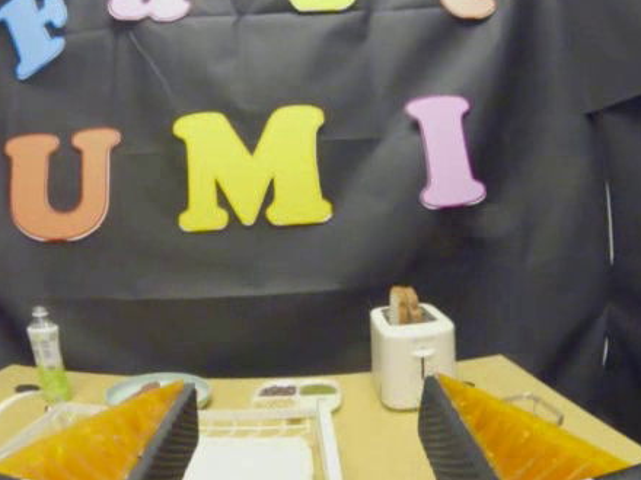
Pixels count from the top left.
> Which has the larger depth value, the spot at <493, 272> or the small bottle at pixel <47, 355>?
the spot at <493, 272>
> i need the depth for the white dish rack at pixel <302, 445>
604 millimetres
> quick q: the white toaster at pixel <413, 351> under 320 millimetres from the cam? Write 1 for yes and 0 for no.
0
